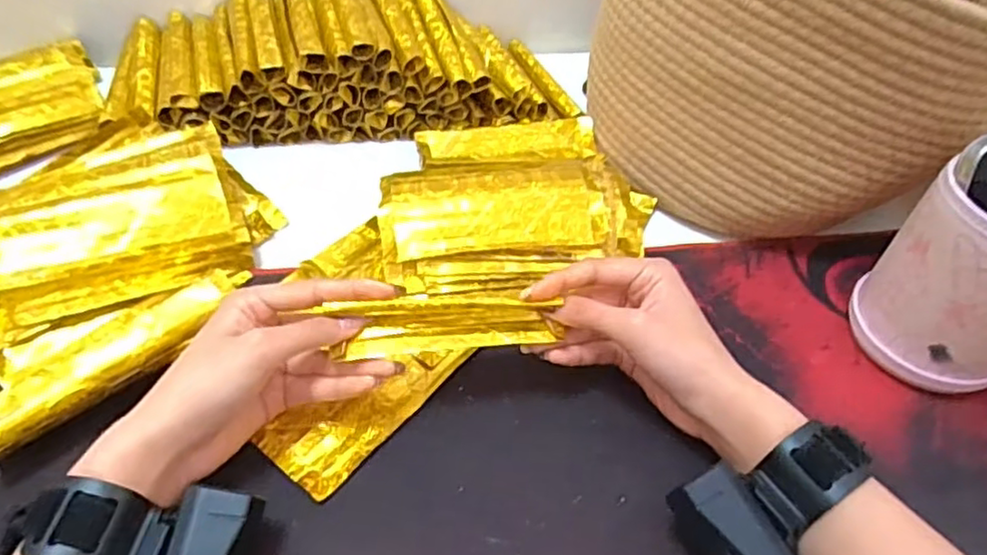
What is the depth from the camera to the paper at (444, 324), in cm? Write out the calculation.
Edge pixels: (293, 313), (561, 331)
Actual size parallel to the image plane ≈ 15.0 cm
Size in the image = √((561 - 293)² + (331 - 313)²) = 269 px
Focal length ≈ 660 px
Depth = focal length × actual size / size in the image = 660 × 15.0 / 269 = 36.8 cm
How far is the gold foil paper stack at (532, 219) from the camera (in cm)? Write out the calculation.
Edge pixels: (376, 222), (653, 210)
Actual size parallel to the image plane ≈ 19.2 cm
Size in the image = √((653 - 376)² + (222 - 210)²) = 277 px
Depth = focal length × actual size / size in the image = 660 × 19.2 / 277 = 45.7 cm
